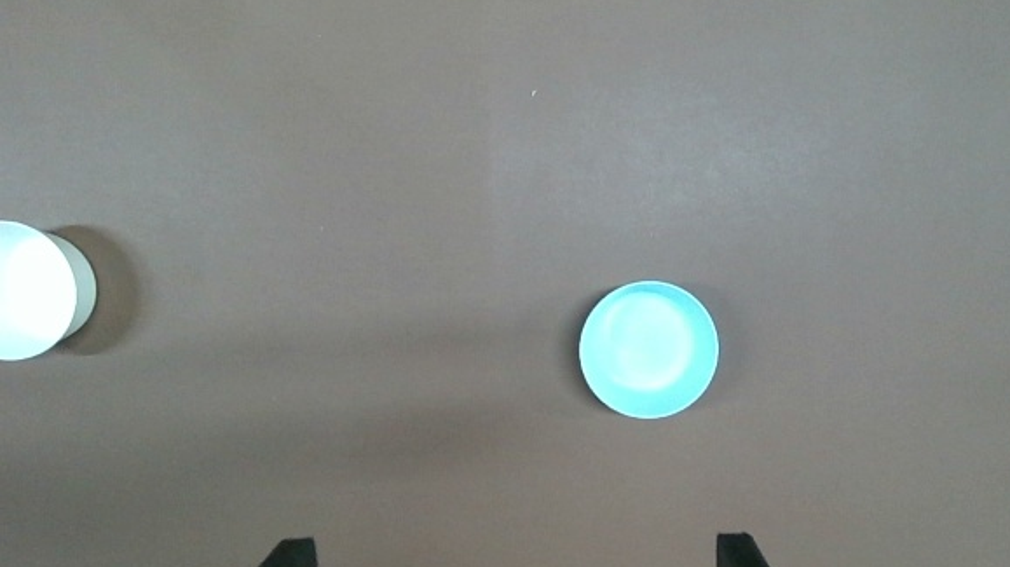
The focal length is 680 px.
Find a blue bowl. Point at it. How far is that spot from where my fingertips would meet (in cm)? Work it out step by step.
Where the fingertips would meet: pixel (518, 546), depth: about 16.4 cm
Blue bowl: pixel (648, 349), depth: about 61.1 cm
Forward = object depth - fingertip depth = 61.1 - 16.4 = 44.7 cm
Right of the fingertips: about 8.8 cm
Down from the fingertips: about -1.6 cm
Distance = sqrt(forward^2 + right^2 + down^2) = sqrt(44.7^2 + 8.8^2 + (-1.6)^2) = 45.6 cm
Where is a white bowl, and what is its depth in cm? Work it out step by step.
Pixel: (27, 288)
Edges: (48, 232), (48, 351)
Size in pixels = 351 - 232 = 119 px
Real size: about 10.2 cm
Distance from the camera = focal length * real size / size in pixels = 680 * 10.2 / 119 = 58.3 cm
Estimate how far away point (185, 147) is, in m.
0.603
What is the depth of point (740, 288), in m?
0.615
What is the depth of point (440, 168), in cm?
60.4
